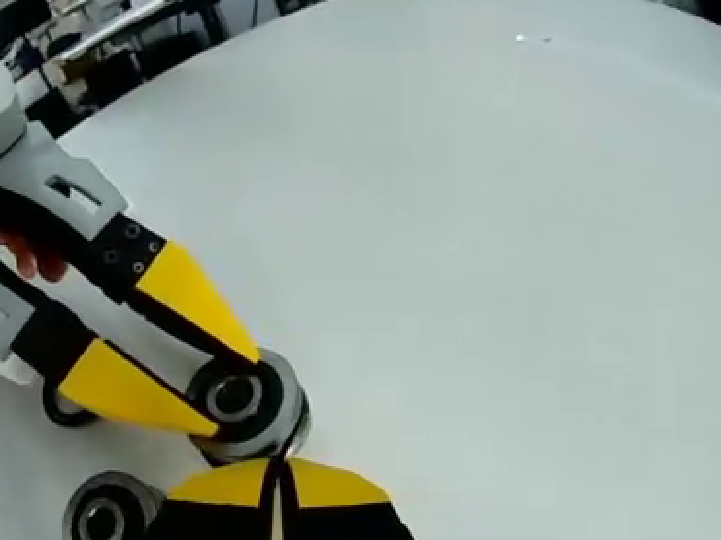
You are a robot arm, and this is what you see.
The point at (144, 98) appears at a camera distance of 45.6 cm.
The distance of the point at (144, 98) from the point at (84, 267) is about 44.5 cm.
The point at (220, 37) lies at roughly 71.8 cm from the camera.
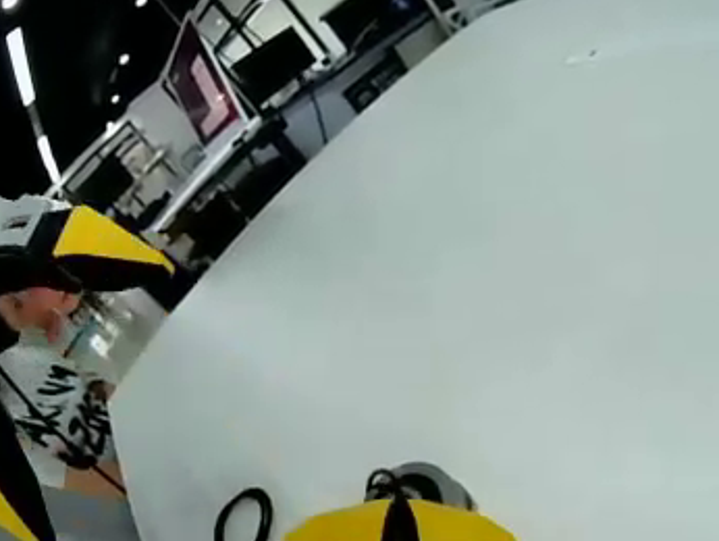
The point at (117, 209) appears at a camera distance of 331.9 cm.
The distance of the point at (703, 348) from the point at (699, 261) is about 4.6 cm.
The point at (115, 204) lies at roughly 326.3 cm from the camera.
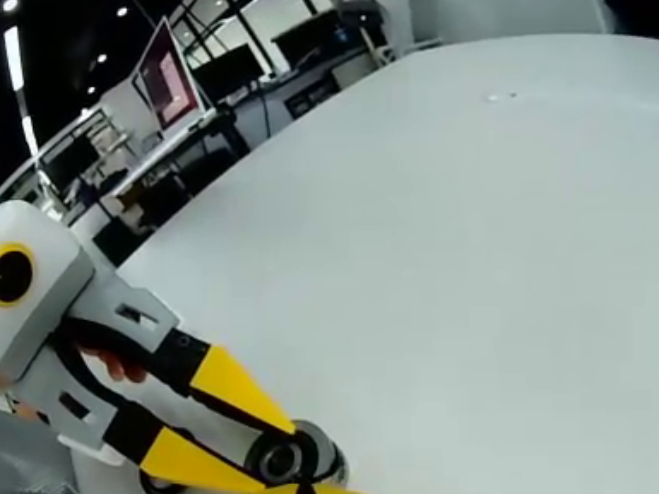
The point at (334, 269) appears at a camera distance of 24.9 cm.
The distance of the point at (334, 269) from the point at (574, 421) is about 17.9 cm.
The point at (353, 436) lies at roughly 14.1 cm from the camera.
